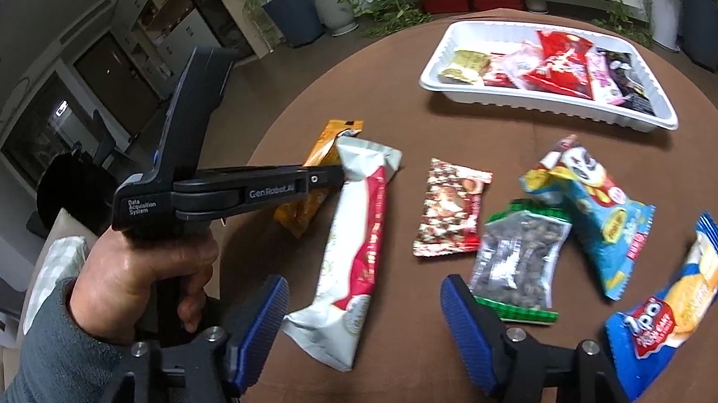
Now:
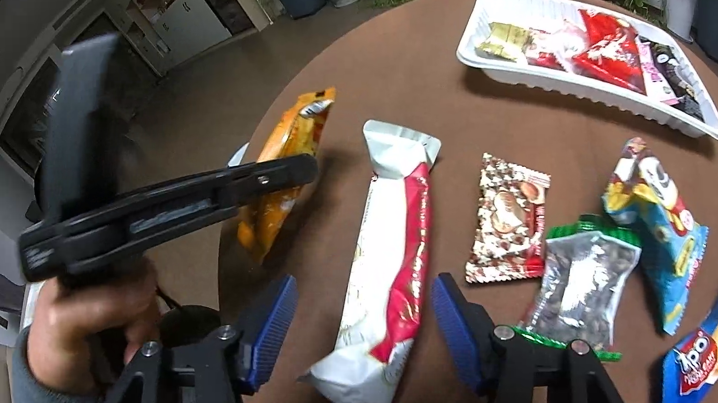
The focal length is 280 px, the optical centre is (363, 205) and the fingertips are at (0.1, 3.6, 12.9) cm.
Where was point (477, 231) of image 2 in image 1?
[423, 217]
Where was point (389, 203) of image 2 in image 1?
[355, 198]
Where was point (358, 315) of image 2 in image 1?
[329, 284]
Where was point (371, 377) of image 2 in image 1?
[333, 322]
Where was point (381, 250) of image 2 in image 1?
[349, 232]
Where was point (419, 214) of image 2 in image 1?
[376, 203]
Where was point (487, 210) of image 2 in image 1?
[432, 200]
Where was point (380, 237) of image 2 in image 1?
[348, 223]
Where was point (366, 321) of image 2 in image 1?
[334, 287]
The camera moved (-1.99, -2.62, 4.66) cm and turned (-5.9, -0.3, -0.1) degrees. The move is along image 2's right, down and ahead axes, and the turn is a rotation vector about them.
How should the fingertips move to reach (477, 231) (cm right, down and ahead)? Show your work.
Match in image 1: (423, 217)
Lens distortion: too large to triangulate
Estimated depth: about 14.7 cm
Right of the camera: about 6.4 cm
Down from the camera: about 1.5 cm
Offset = (right, down, depth) - fingertips = (6.4, 1.5, 14.7) - (0.1, 3.6, 12.9) = (6.3, -2.1, 1.8) cm
Between the fingers? no
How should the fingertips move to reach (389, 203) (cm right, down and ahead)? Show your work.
Match in image 1: (355, 198)
Lens distortion: small
With the camera's turn undone = (355, 198) rotated by (5.9, 0.3, 0.1) degrees = (356, 169)
Parallax in y = 169 - 203 = -34 px
Pixels from centre = 169 - 205 = -36 px
Depth = (focal length * move down - pixels from centre * move ahead) / parallax = (280 * (-2.62) - (-36) * 4.66) / (-34) = (-733.6 - (-167.76)) / (-34) = -565.84 / (-34) = 16.6 cm
Right of the camera = (x - centre x) * depth / focal length = (389 - 363) * 16.6 / 280 = 1.5 cm
Down from the camera = (y - centre y) * depth / focal length = (203 - 205) * 16.6 / 280 = -0.1 cm
Offset = (right, down, depth) - fingertips = (1.5, -0.1, 16.6) - (0.1, 3.6, 12.9) = (1.4, -3.7, 3.7) cm
Between the fingers? no
